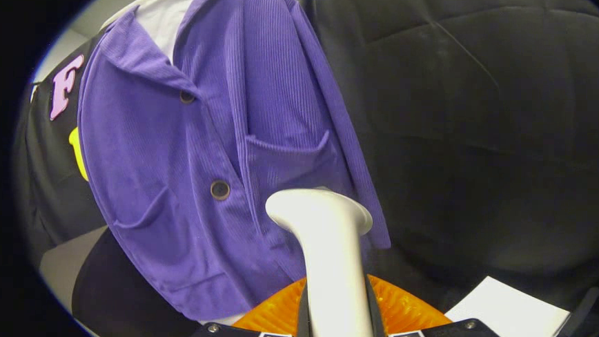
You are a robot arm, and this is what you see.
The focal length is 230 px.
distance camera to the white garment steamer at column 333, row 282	0.11 metres
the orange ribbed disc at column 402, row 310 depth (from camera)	0.08 metres
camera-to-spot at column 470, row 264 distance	0.48 metres
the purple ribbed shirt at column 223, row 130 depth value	0.23 metres
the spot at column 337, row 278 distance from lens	0.11 metres
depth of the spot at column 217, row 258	0.24 metres
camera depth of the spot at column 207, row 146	0.23 metres
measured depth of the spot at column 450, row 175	0.50 metres
